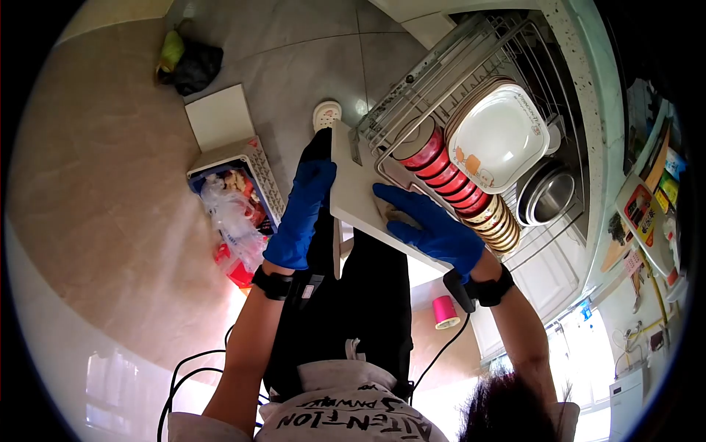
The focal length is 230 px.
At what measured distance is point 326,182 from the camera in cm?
27.6

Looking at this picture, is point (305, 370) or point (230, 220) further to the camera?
point (230, 220)

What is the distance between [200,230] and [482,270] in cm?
98.4

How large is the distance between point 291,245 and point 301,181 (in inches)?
3.33

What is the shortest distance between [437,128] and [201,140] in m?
0.998

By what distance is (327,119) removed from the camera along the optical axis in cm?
77.6

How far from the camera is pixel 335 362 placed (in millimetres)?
308

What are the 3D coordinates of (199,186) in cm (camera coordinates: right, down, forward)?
(-61.9, -15.3, 77.5)

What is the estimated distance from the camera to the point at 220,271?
918 millimetres

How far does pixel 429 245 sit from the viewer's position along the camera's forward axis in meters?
0.249

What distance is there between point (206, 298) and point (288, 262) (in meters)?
0.758

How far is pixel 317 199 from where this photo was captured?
26.9cm

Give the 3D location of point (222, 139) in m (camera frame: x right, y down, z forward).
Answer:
(-0.539, -0.358, 0.807)

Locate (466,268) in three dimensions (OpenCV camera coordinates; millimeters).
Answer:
(136, 52, 233)

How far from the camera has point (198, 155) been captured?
80.5cm

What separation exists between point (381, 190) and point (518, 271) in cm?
150.4

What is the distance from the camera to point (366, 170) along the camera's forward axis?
36.0 centimetres

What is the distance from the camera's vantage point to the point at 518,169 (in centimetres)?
33.8

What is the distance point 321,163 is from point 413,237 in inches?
6.45
